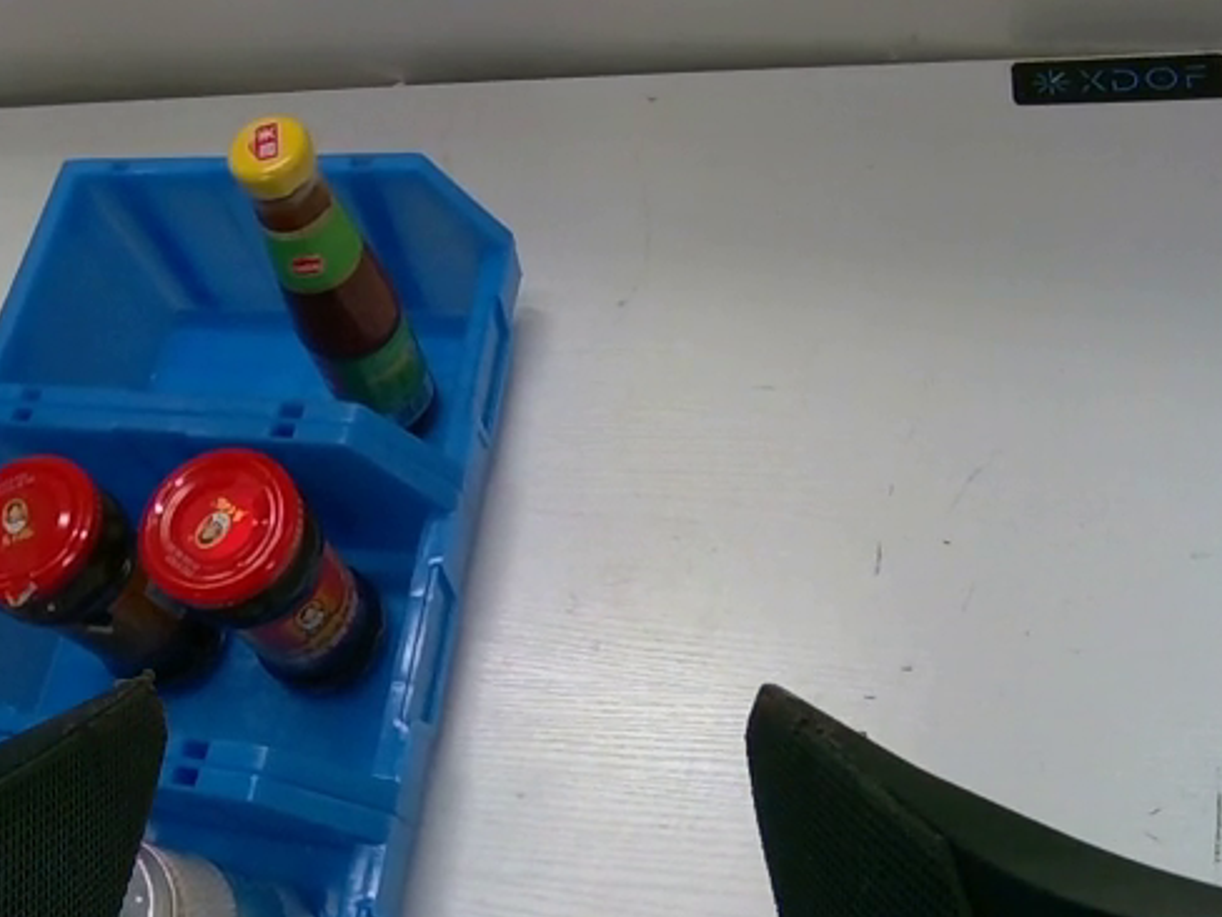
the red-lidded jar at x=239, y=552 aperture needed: 55 mm
